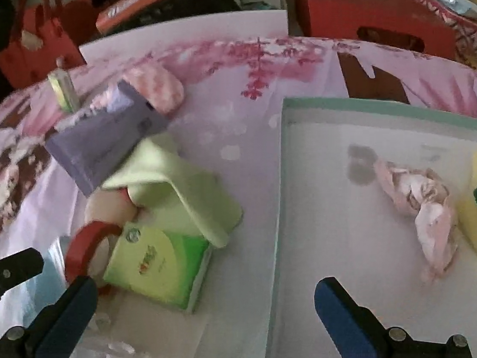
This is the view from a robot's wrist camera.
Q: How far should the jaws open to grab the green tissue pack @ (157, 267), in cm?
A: Approx. 6.2 centimeters.
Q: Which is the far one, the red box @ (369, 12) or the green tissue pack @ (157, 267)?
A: The red box.
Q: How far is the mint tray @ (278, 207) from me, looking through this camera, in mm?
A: Approx. 191 millimeters.
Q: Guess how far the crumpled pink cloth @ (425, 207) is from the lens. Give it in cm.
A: Approx. 12.4 centimeters.
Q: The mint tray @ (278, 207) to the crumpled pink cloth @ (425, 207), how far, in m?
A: Approx. 0.110 meters.
